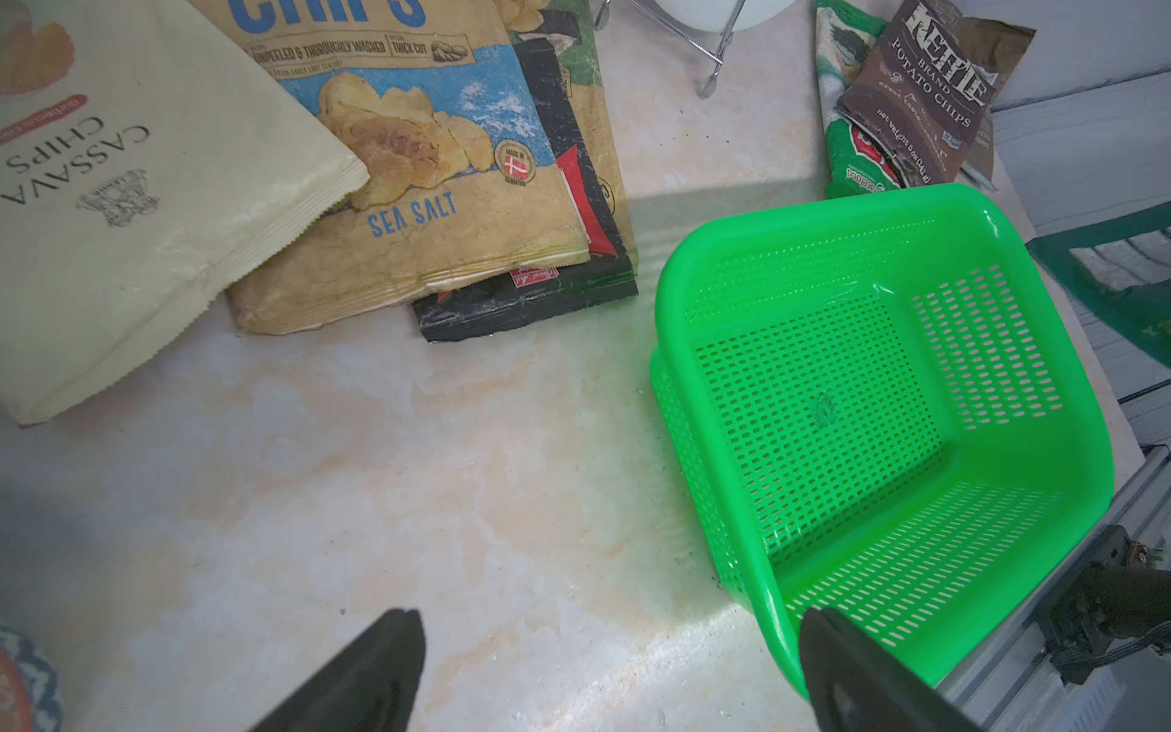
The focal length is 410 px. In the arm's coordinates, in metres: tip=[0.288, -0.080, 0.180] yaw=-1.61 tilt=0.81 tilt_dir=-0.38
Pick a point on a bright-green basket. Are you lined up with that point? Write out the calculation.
Bright-green basket: at (824, 209)
Spot straight below the gripper: (505, 555)
Offset right in the image ≈ 0.176 m
Offset up in the image ≈ 0.199 m
Image right, in the arm's axes = (cos(yaw), sin(yaw)) = (cos(-1.61), sin(-1.61)) = (-0.039, -0.999)
Image up, in the arm's axes = (-sin(yaw), cos(yaw)) = (0.999, -0.039)
Move = offset right * image right + offset up * image up = 0.176 * (-0.039, -0.999) + 0.199 * (0.999, -0.039) = (0.192, -0.184) m
Target = tip + move = (0.288, -0.080) + (0.192, -0.184) = (0.480, -0.264) m
Length of the move = sqrt(0.192^2 + (-0.184)^2) = 0.266 m
Lined up (within 0.02 m)? 0.266 >= 0.02, so no
